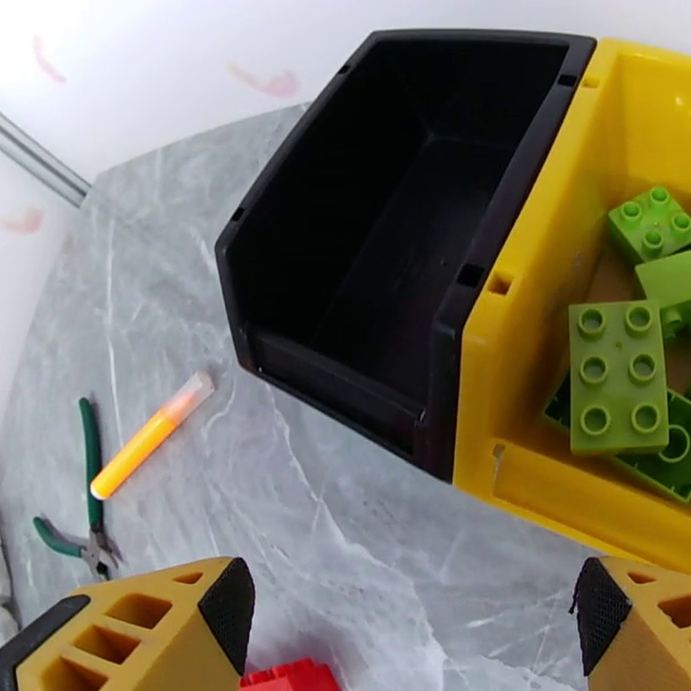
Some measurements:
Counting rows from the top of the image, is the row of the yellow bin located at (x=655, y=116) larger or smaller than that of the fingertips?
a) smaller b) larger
a

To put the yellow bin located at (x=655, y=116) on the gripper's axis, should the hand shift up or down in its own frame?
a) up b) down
a

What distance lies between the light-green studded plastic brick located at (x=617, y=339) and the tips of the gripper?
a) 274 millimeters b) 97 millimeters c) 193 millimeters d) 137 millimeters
b

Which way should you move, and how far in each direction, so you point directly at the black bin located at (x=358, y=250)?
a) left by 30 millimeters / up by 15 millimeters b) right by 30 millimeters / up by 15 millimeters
a

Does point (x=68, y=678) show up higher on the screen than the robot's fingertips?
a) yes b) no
b

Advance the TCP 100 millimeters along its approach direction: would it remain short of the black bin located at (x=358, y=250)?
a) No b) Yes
b

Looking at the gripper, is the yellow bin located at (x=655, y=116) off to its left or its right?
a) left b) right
b

